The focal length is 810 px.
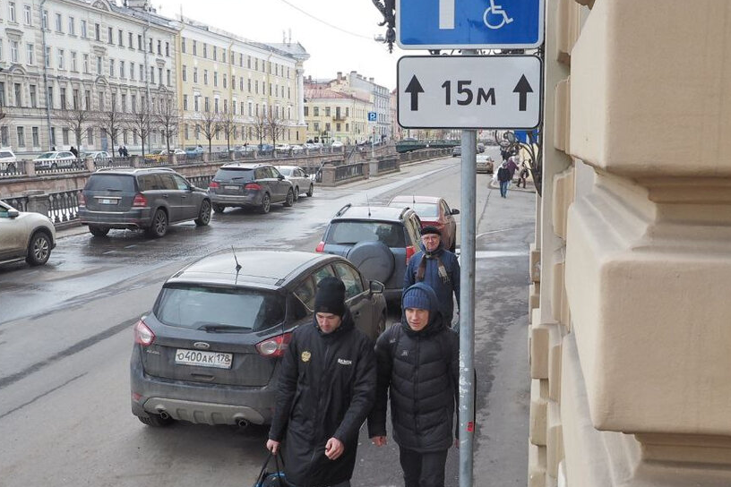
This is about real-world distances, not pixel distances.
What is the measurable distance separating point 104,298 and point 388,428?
796 cm

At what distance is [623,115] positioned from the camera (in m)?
1.46

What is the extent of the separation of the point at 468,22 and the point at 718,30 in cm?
204

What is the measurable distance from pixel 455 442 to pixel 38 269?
12875mm

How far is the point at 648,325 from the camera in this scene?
4.83 ft

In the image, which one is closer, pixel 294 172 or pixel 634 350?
pixel 634 350

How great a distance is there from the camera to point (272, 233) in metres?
24.7

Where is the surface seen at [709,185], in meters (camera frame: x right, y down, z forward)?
(0.66, -0.11, 1.50)

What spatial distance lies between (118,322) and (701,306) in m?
11.7

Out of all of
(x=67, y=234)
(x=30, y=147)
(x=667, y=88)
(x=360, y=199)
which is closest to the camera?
(x=667, y=88)

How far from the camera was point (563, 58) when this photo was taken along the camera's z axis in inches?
210

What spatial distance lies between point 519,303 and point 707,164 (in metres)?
11.9

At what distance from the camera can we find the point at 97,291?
48.9 ft

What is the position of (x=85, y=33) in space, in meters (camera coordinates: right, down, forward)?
(-26.16, -19.72, 78.45)

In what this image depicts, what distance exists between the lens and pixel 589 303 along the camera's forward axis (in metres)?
1.69

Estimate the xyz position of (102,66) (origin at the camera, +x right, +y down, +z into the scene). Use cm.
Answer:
(-2543, -1719, 8105)

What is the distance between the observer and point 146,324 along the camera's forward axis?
747cm

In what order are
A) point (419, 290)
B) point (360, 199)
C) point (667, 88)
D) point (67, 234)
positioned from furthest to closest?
1. point (360, 199)
2. point (67, 234)
3. point (419, 290)
4. point (667, 88)

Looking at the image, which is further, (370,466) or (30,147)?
(30,147)

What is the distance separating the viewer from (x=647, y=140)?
57.1 inches

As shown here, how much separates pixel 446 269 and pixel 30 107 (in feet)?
231

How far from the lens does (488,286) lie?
1481cm

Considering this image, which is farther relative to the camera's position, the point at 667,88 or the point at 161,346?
the point at 161,346
